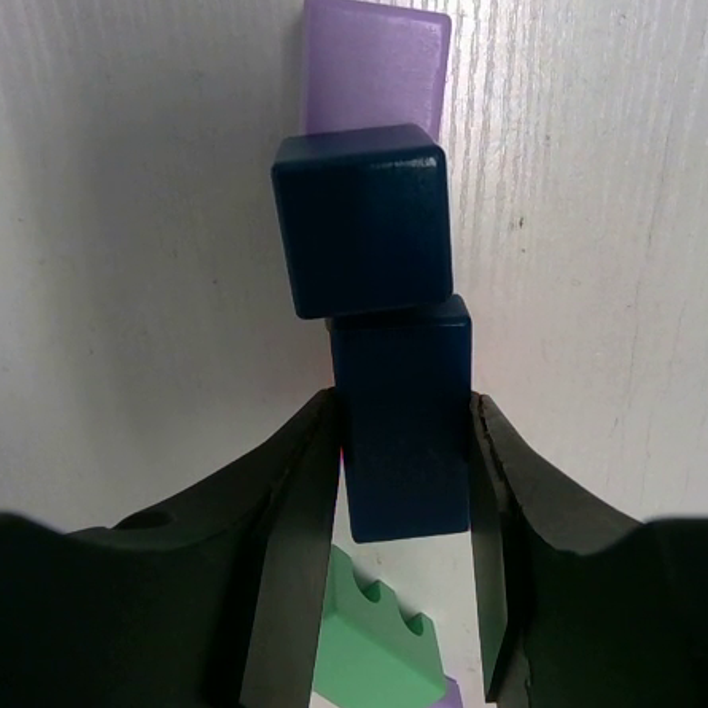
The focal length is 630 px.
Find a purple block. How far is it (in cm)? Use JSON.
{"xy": [374, 56], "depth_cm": 12.5}
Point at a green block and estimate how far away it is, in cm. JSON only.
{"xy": [377, 661], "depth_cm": 20.1}
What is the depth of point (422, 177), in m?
0.108
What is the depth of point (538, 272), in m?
0.184
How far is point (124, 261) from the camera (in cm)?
16.3
